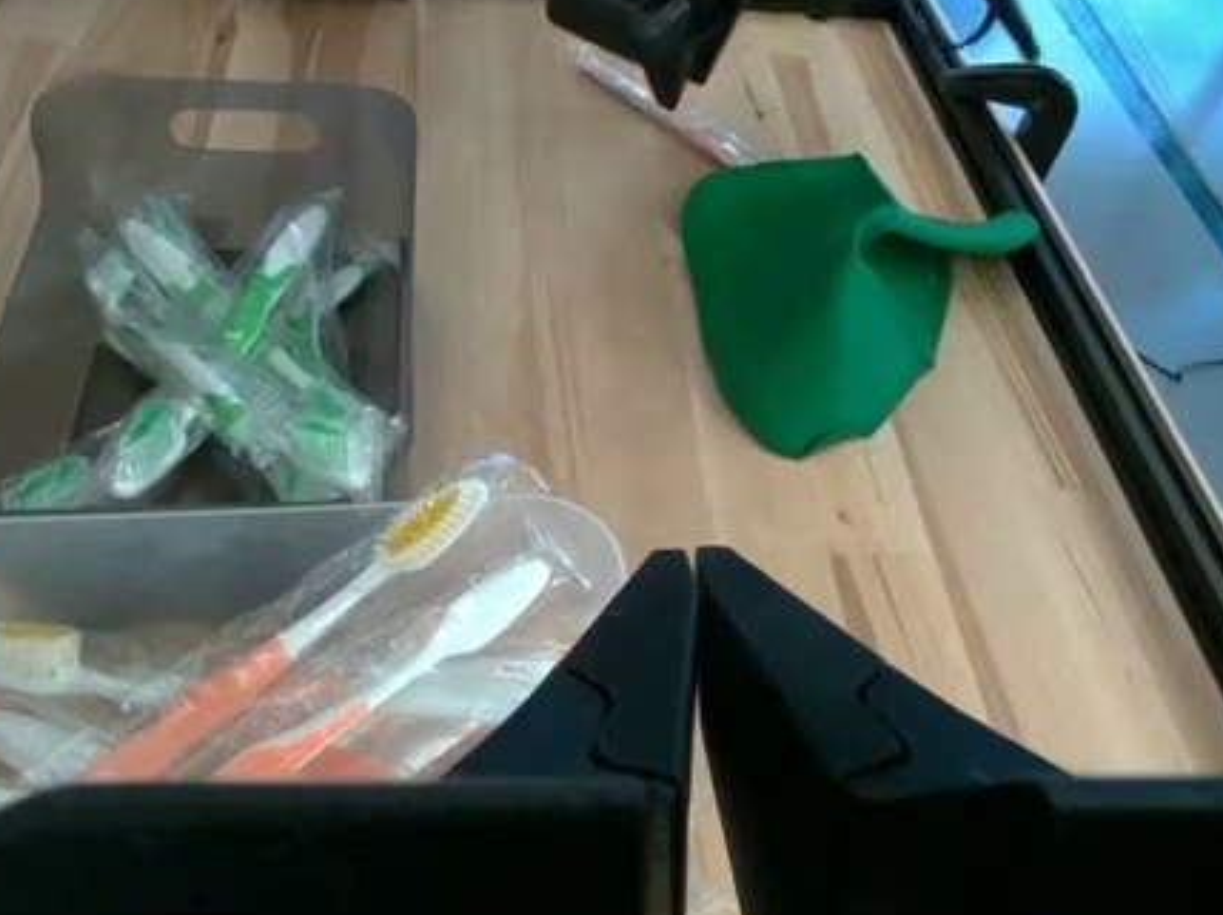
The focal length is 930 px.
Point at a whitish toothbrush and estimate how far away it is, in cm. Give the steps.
Pixel: (24, 651)
Endpoints: (69, 695), (76, 627)
Apparent size = √((76 − 69)² + (695 − 627)²) = 68 px
Real size ≈ 1.8 cm
Distance = focal length × real size / apparent size = 930 × 1.8 / 68 = 24.6 cm
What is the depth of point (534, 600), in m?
0.24
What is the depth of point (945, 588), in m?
0.36
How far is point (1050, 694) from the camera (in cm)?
33.3
